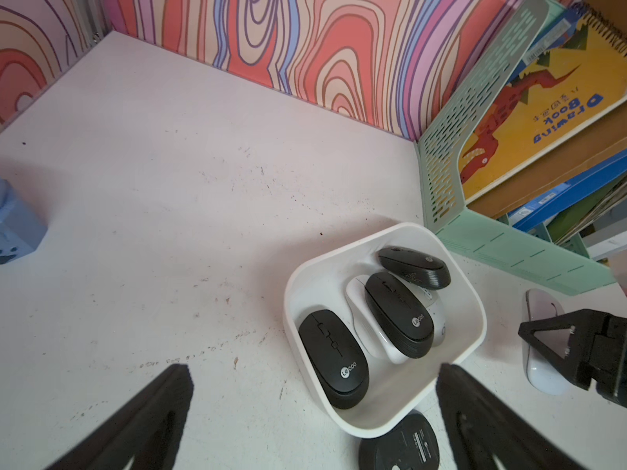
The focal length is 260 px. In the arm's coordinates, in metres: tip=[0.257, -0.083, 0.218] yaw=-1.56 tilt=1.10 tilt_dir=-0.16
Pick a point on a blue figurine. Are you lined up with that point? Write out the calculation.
Blue figurine: pixel (1, 221)
Where the gripper would land if it went straight down: (245, 408)
Gap right in the picture: about -0.230 m
Gap up in the picture: about 0.122 m
Picture right, in the arm's axes = (cos(yaw), sin(yaw)) = (cos(-1.56), sin(-1.56)) = (0.011, -1.000)
Picture up, in the arm's axes = (-sin(yaw), cos(yaw)) = (1.000, 0.011)
Move = gap right * picture right + gap up * picture up = -0.230 * (0.011, -1.000) + 0.122 * (1.000, 0.011) = (0.119, 0.231) m
Target = tip + move = (0.257, -0.083) + (0.119, 0.231) = (0.376, 0.148) m
Length of the move = sqrt(0.119^2 + 0.231^2) = 0.260 m
Lined up (within 0.02 m)? 0.260 >= 0.02, so no
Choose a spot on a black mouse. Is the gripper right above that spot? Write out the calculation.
Black mouse: pixel (336, 355)
Where the gripper would land if it went straight down: (245, 408)
Gap right in the picture: about 0.086 m
Gap up in the picture: about 0.045 m
Picture right, in the arm's axes = (cos(yaw), sin(yaw)) = (cos(-1.56), sin(-1.56)) = (0.011, -1.000)
Picture up, in the arm's axes = (-sin(yaw), cos(yaw)) = (1.000, 0.011)
Move = gap right * picture right + gap up * picture up = 0.086 * (0.011, -1.000) + 0.045 * (1.000, 0.011) = (0.046, -0.086) m
Target = tip + move = (0.257, -0.083) + (0.046, -0.086) = (0.303, -0.169) m
Length of the move = sqrt(0.046^2 + (-0.086)^2) = 0.098 m
Lined up (within 0.02 m)? 0.098 >= 0.02, so no
